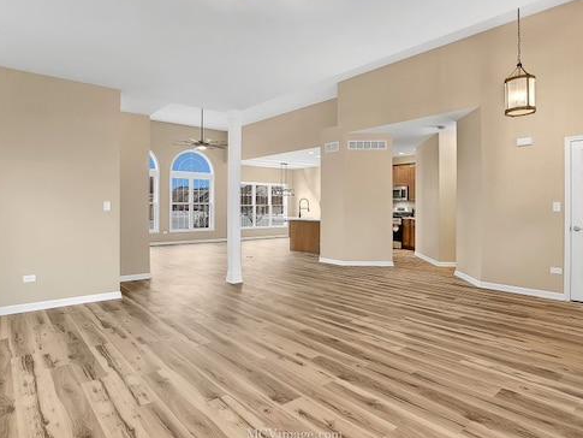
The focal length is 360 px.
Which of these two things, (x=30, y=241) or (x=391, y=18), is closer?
(x=391, y=18)

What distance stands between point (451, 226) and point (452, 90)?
2.92 meters

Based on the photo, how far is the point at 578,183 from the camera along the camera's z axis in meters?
4.56

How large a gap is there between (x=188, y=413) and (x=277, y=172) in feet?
40.1

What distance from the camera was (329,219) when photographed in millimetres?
7698

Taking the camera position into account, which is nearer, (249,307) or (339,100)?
(249,307)

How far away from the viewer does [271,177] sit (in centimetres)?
1392

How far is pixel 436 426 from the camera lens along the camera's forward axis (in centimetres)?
206

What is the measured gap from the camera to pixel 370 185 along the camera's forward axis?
7.29 meters

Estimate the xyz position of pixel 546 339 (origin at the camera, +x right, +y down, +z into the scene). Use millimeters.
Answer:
(2329, 1099, 3332)

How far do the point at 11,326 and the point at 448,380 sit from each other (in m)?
4.19

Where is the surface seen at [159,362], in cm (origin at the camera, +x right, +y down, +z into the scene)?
(-105, 113, 292)

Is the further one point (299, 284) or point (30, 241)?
point (299, 284)

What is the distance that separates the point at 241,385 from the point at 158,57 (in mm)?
3328

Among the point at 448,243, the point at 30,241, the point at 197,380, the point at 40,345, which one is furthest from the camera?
the point at 448,243

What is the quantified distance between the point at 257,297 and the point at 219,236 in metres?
7.95

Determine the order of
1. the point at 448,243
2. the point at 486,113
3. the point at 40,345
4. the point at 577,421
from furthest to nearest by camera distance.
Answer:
the point at 448,243
the point at 486,113
the point at 40,345
the point at 577,421

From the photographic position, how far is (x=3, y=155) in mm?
4168

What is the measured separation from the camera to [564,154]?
4616mm

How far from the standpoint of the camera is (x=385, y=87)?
6.52m

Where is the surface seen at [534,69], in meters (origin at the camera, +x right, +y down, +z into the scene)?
(3.27, -2.02, 4.77)

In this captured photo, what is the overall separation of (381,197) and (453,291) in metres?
2.60

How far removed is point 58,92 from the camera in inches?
176
